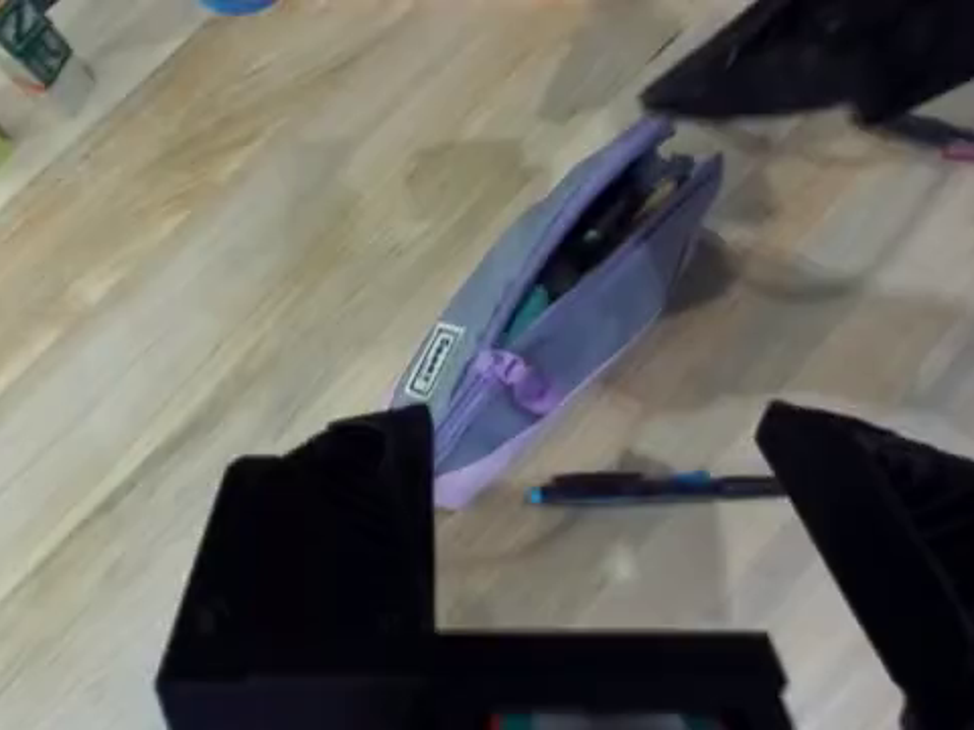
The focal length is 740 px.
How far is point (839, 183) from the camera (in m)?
0.425
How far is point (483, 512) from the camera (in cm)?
39.7
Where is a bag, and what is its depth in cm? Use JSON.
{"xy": [563, 295], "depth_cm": 33.9}
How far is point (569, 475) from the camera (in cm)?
39.5
